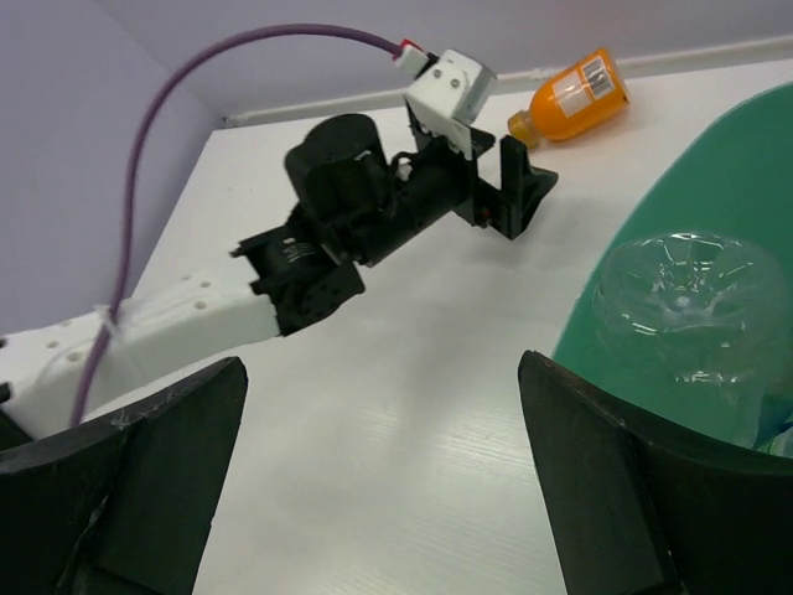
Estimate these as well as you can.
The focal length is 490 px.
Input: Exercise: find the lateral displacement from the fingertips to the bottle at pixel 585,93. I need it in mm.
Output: right: 189
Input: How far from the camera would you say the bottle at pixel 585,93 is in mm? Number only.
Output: 473
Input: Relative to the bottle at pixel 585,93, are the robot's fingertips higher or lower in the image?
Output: lower
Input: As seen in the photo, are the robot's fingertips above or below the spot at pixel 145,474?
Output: above
